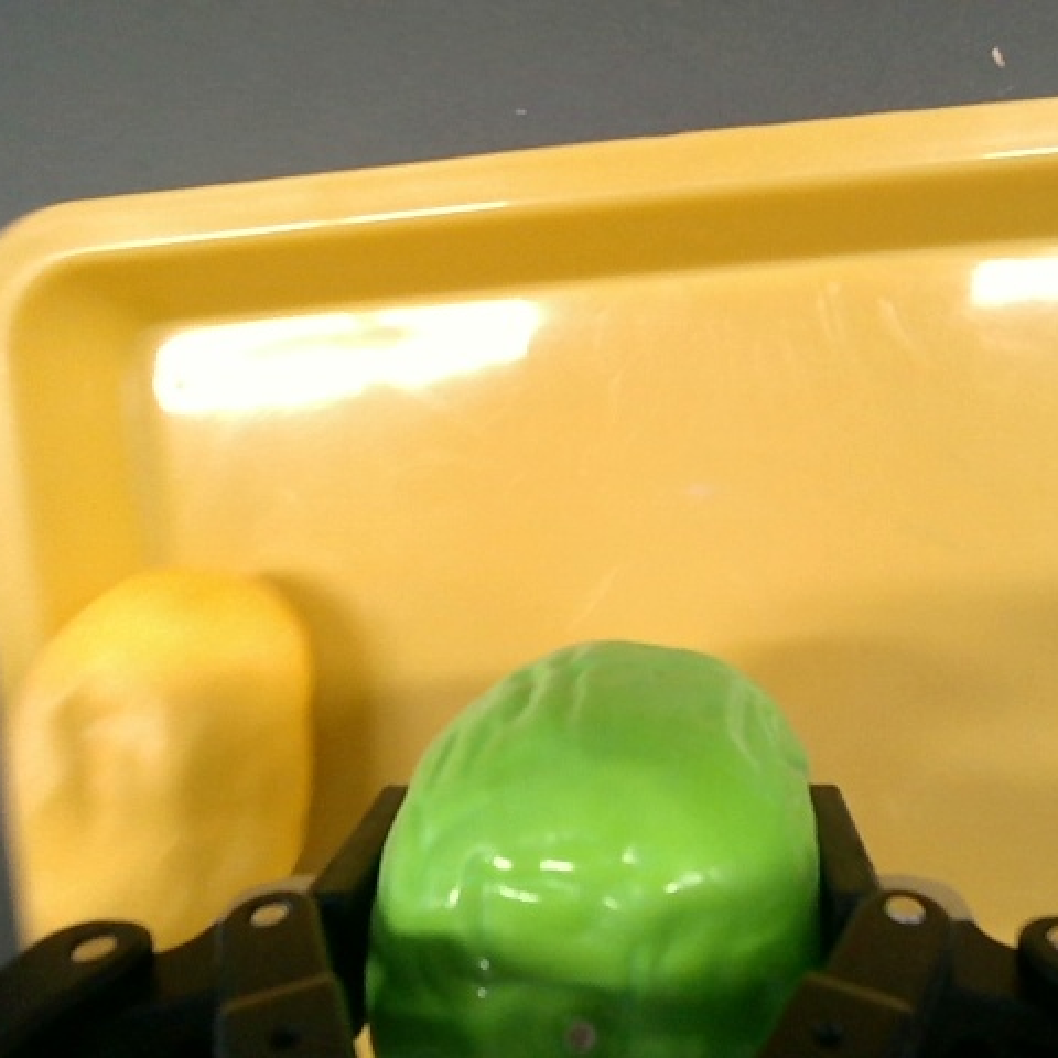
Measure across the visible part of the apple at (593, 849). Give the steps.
Real size ≈ 6.7 cm
Edge pixels: (384, 849), (818, 849)
Size in the image = 818 - 384 = 434 px
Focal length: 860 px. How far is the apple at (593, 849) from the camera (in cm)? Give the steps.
Distance from the camera = focal length × real size / size in the image = 860 × 6.7 / 434 = 13.3 cm
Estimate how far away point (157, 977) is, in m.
0.107
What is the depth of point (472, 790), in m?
0.133
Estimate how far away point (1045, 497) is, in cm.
22.2
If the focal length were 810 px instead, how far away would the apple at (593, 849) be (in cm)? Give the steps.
Distance from the camera = focal length × real size / size in the image = 810 × 6.7 / 434 = 12.5 cm
